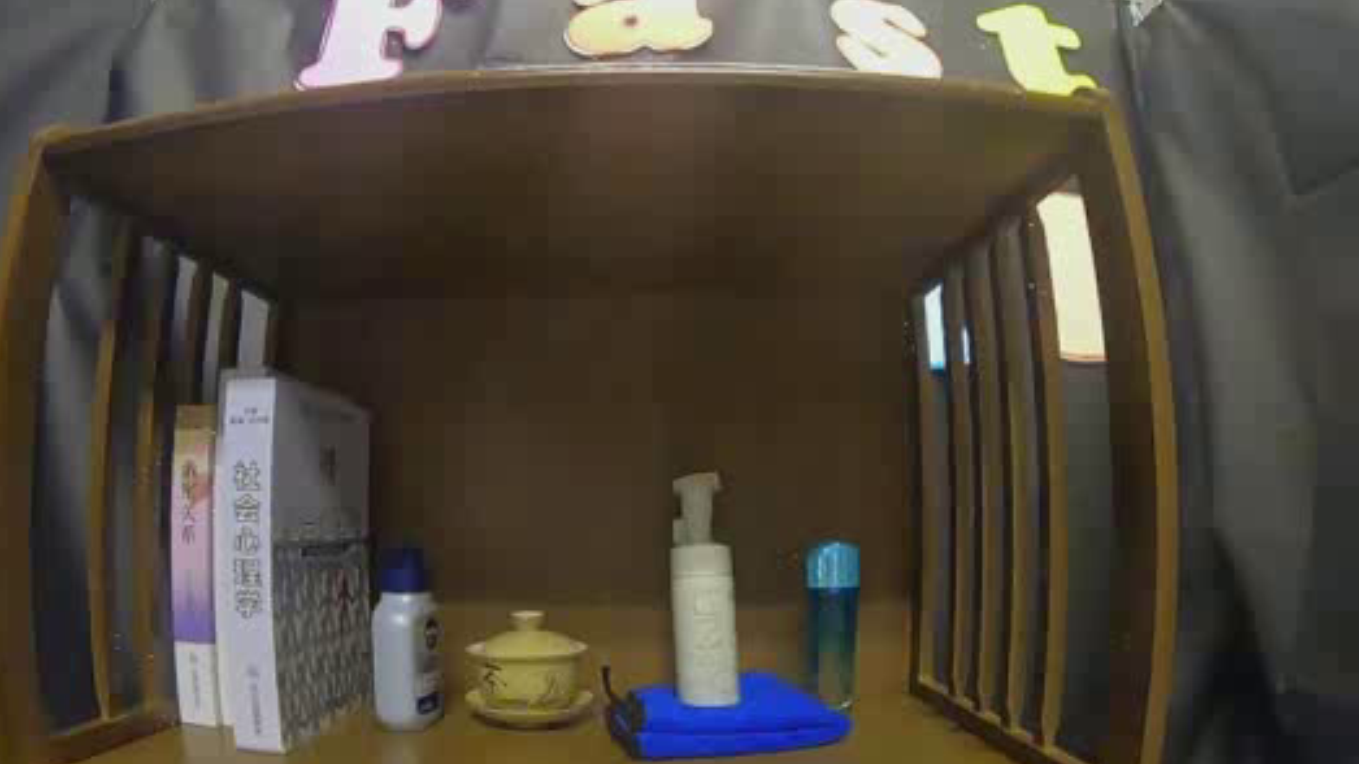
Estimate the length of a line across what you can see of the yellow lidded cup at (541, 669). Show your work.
True size ≈ 8.8 cm
Edge pixels: (466, 669), (598, 669)
Size in the image = 598 − 466 = 132 px
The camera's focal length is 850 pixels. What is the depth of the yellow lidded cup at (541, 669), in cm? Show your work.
Distance from the camera = focal length × true size / size in the image = 850 × 8.8 / 132 = 56.7 cm
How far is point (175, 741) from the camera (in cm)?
44.6
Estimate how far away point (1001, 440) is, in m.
0.463
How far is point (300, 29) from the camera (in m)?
1.141
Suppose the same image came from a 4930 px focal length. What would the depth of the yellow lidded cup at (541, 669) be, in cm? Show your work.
Distance from the camera = focal length × true size / size in the image = 4930 × 8.8 / 132 = 328.7 cm
